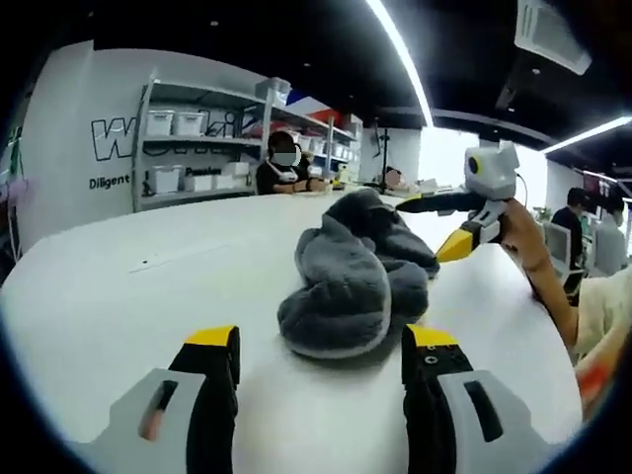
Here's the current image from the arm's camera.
<question>How far away from the viewer does pixel column 293, row 381 sit?</question>
<answer>around 12 centimetres</answer>
<question>Straight-line distance, the grey towel located at column 355, row 281 to the white table located at column 147, row 267?</question>
<answer>around 30 centimetres</answer>
<question>How far off is the grey towel located at column 355, row 281 from whoever took this picture?</question>
<answer>around 15 centimetres</answer>
<question>Who's farther from the camera here, pixel column 451, row 141 or the white table located at column 147, row 267?</question>
<answer>pixel column 451, row 141</answer>
